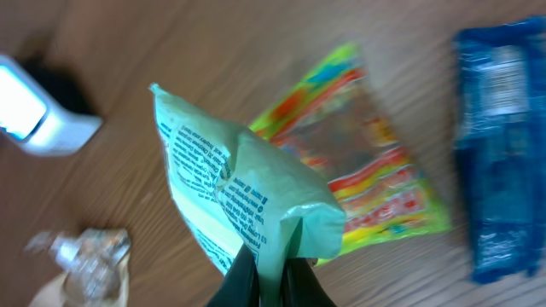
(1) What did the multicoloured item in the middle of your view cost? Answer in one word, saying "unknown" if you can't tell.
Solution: Unknown
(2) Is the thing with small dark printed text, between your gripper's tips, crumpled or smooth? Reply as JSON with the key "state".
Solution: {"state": "crumpled"}
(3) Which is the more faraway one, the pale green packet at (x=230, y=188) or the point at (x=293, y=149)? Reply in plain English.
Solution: Out of the pale green packet at (x=230, y=188) and the point at (x=293, y=149), the one further from the camera is the point at (x=293, y=149).
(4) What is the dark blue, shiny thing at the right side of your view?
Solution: A blue wrapper or packet
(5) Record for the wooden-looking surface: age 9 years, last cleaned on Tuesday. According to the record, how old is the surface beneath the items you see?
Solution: 9 years
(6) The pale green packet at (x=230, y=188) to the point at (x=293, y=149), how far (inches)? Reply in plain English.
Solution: In the real scene, the pale green packet at (x=230, y=188) and the point at (x=293, y=149) are separated by 8.0 in, point to point.
